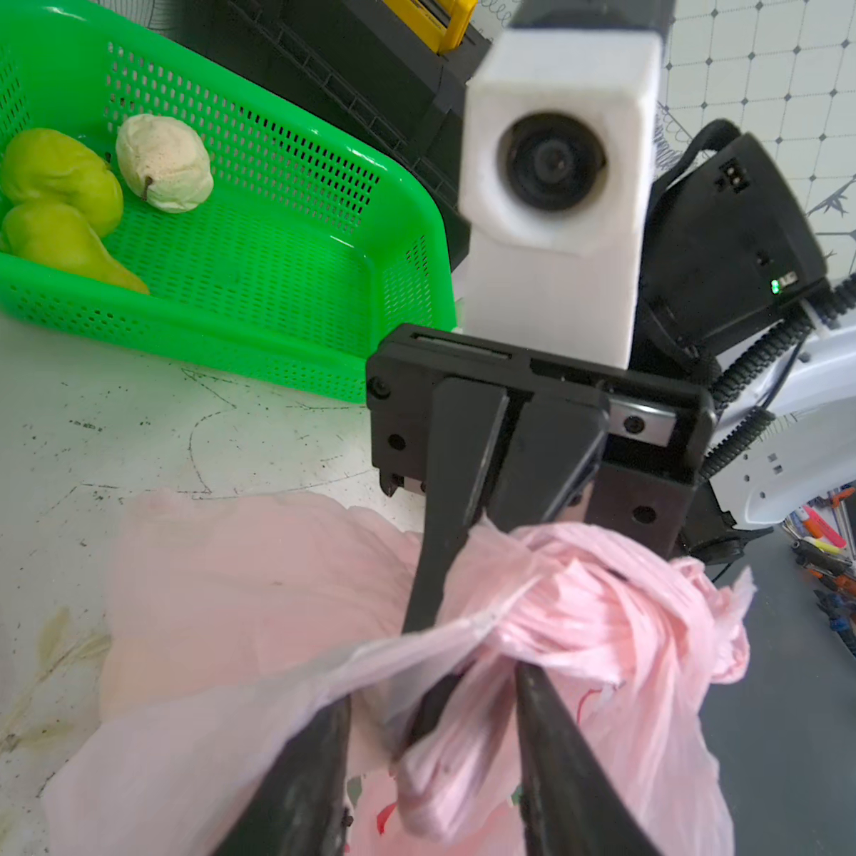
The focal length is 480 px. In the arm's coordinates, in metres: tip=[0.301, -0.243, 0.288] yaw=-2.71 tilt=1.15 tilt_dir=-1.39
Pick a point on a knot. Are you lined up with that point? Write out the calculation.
Knot: pixel (595, 614)
Where the gripper would land if it went straight down: (434, 688)
Offset right in the picture ≈ 0.023 m
Offset up in the picture ≈ 0.011 m
Picture right, in the arm's axes = (cos(yaw), sin(yaw)) = (cos(-2.71), sin(-2.71)) = (-0.908, -0.418)
Picture up, in the arm's axes = (-sin(yaw), cos(yaw)) = (0.418, -0.908)
Move = offset right · picture right + offset up · picture up = 0.023 · (-0.908, -0.418) + 0.011 · (0.418, -0.908) = (-0.016, -0.020) m
Goal = tip + move = (0.301, -0.243) + (-0.016, -0.020) = (0.285, -0.263) m
Distance to move = √((-0.016)² + (-0.020)²) = 0.026 m
Lined up (within 0.02 m)? 0.026 ≥ 0.02, so no
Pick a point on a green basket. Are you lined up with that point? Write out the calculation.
Green basket: pixel (232, 337)
Where the gripper would land if it went straight down: (434, 688)
Offset right in the picture ≈ -0.055 m
Offset up in the picture ≈ 0.210 m
Picture right, in the arm's axes = (cos(yaw), sin(yaw)) = (cos(-2.71), sin(-2.71)) = (-0.908, -0.418)
Picture up, in the arm's axes = (-sin(yaw), cos(yaw)) = (0.418, -0.908)
Move = offset right · picture right + offset up · picture up = -0.055 · (-0.908, -0.418) + 0.210 · (0.418, -0.908) = (0.138, -0.168) m
Goal = tip + move = (0.301, -0.243) + (0.138, -0.168) = (0.439, -0.411) m
Distance to move = √(0.138² + (-0.168)²) = 0.217 m
Lined up (within 0.02 m)? 0.217 ≥ 0.02, so no
